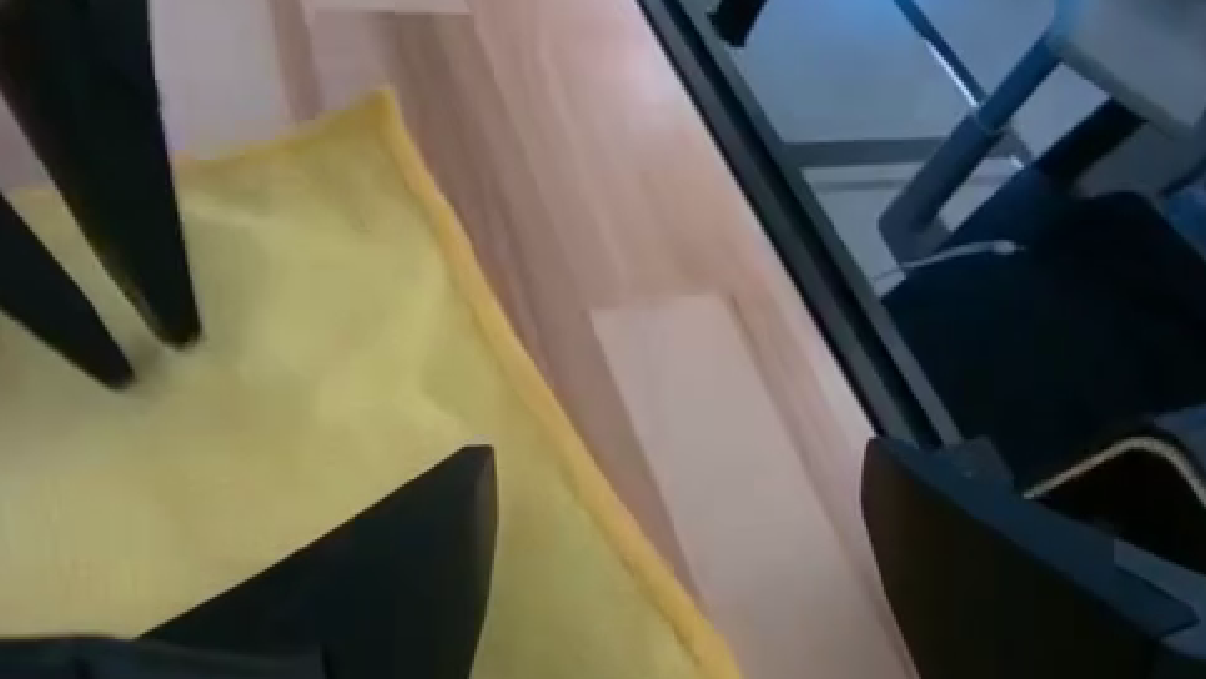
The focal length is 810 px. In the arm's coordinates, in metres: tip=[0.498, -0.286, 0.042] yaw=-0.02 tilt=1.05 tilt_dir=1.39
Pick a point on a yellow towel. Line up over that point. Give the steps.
Yellow towel: at (26, 503)
Spot straight below the gripper: (589, 599)
Offset right in the image ≈ -0.092 m
Offset up in the image ≈ 0.005 m
Image right, in the arm's axes = (cos(yaw), sin(yaw)) = (cos(-0.02), sin(-0.02)) = (1.000, -0.020)
Image up, in the arm's axes = (-sin(yaw), cos(yaw)) = (0.020, 1.000)
Move = offset right * image right + offset up * image up = -0.092 * (1.000, -0.020) + 0.005 * (0.020, 1.000) = (-0.092, 0.007) m
Goal = tip + move = (0.498, -0.286) + (-0.092, 0.007) = (0.406, -0.279) m
Distance to move = sqrt((-0.092)^2 + 0.007^2) = 0.092 m
Lined up before the move (within 0.02 m)? 0.092 >= 0.02, so no
